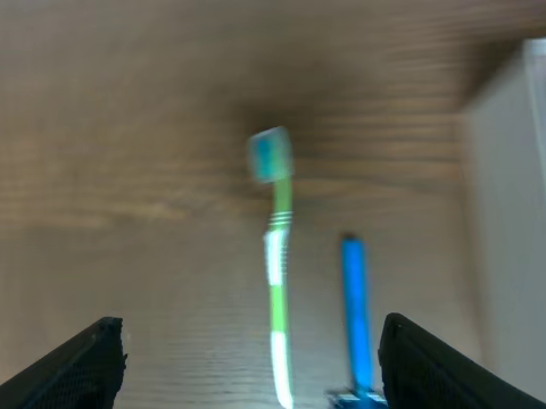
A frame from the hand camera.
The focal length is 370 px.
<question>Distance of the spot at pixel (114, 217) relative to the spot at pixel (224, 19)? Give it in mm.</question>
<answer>Around 182 mm</answer>
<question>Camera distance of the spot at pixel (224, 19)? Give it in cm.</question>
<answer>Around 29.7 cm</answer>
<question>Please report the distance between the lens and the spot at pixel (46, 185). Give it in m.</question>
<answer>Around 0.288 m</answer>
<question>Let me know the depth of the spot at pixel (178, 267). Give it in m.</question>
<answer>Around 0.270 m</answer>
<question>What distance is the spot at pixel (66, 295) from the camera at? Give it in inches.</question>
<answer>Around 10.8 in</answer>
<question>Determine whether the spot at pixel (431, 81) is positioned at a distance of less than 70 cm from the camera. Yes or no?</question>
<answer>Yes</answer>
